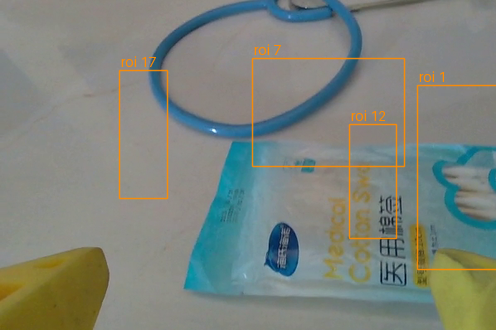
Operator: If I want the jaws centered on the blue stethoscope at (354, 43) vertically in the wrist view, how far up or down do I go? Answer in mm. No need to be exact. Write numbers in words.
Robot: thirty-five millimetres up
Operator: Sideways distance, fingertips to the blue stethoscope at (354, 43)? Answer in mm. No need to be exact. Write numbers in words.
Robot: sixty-three millimetres right
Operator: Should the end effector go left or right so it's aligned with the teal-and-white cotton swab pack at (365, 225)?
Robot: right
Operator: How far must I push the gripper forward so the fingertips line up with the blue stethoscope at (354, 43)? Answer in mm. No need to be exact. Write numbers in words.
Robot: one hundred seventy-seven millimetres
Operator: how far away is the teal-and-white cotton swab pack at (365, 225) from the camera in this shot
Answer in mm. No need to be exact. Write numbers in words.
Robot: one hundred forty-seven millimetres
